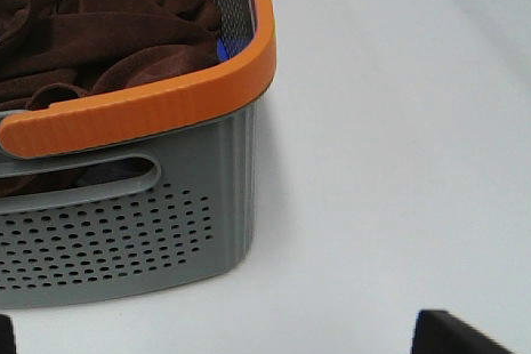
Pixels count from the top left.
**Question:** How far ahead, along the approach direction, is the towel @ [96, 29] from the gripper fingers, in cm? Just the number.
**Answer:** 34.7

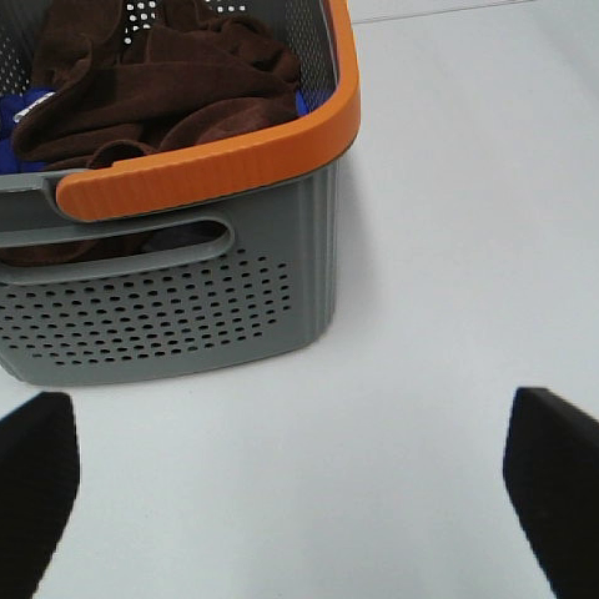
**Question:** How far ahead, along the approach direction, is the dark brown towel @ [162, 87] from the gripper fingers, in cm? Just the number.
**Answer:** 34.3

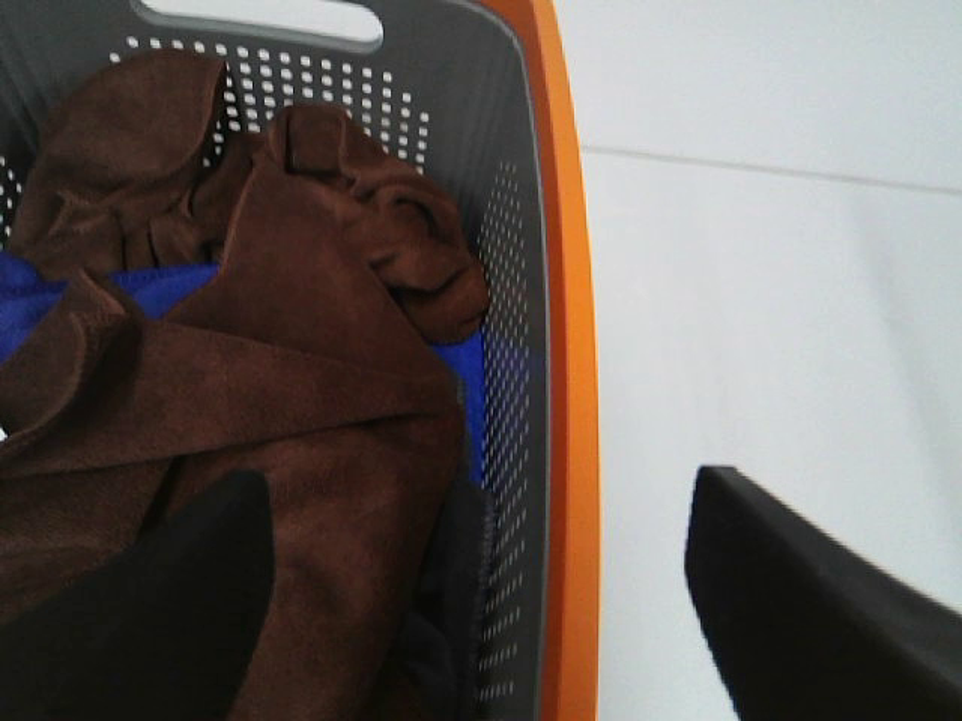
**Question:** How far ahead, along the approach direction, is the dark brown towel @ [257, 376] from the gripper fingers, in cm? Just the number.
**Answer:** 15.3

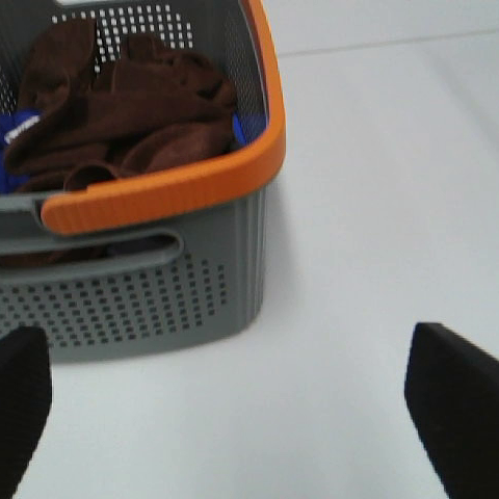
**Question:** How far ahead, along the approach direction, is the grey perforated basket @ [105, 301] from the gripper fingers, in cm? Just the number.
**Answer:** 21.2

